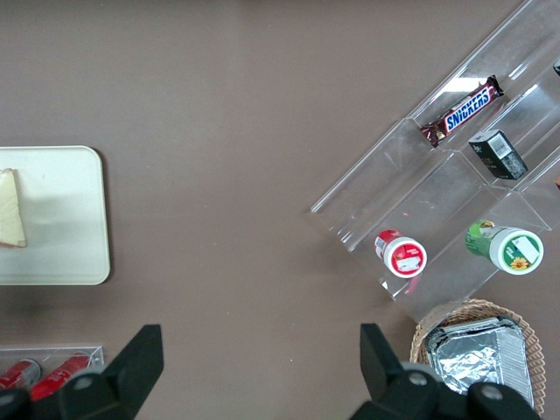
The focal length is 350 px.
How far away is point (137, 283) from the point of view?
2.082 feet

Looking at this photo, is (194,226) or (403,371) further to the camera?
(194,226)

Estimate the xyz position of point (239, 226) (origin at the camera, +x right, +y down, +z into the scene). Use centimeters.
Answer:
(-8.1, 3.3, 61.4)

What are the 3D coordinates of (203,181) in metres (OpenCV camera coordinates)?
(-0.143, -0.045, 0.606)

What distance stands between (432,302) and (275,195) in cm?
31.9

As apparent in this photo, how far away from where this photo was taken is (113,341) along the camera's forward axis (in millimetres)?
662

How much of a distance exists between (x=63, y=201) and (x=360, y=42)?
578 millimetres

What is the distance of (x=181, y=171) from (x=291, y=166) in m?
0.192

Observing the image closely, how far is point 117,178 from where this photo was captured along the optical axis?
2.000ft

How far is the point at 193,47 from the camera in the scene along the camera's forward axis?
577 mm

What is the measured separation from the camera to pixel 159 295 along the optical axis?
0.636 meters

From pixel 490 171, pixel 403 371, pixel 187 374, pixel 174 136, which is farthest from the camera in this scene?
pixel 187 374

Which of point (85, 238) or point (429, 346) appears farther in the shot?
point (85, 238)

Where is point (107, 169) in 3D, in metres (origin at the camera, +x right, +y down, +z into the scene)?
(-0.311, -0.067, 0.608)

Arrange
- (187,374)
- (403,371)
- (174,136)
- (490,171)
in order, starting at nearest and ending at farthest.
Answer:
(403,371) → (490,171) → (174,136) → (187,374)

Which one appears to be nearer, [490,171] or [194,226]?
[490,171]

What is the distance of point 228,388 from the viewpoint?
659 millimetres

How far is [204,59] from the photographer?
22.78 inches

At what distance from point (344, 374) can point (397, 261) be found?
1.081 ft

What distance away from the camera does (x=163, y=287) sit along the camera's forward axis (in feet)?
2.080

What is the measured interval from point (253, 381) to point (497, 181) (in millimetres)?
551

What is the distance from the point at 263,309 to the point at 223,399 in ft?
0.646

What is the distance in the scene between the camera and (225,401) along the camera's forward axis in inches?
26.07
